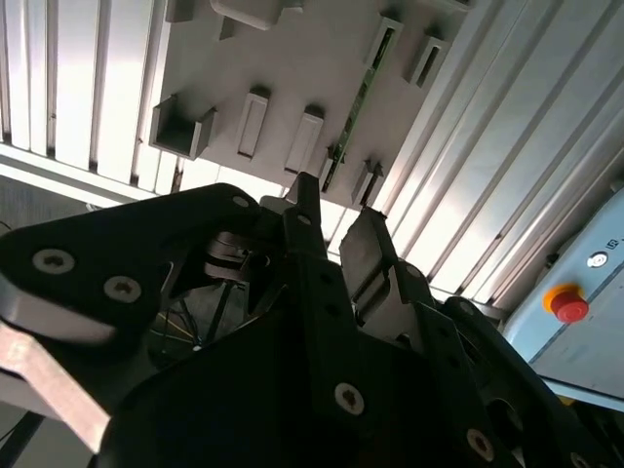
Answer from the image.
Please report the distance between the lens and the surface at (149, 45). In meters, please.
0.309m
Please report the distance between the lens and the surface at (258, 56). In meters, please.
0.302m
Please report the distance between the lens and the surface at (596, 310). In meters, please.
0.381m
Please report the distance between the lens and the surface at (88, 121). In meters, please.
0.345m
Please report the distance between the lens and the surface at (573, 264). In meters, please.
0.351m
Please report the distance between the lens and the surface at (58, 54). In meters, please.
0.316m
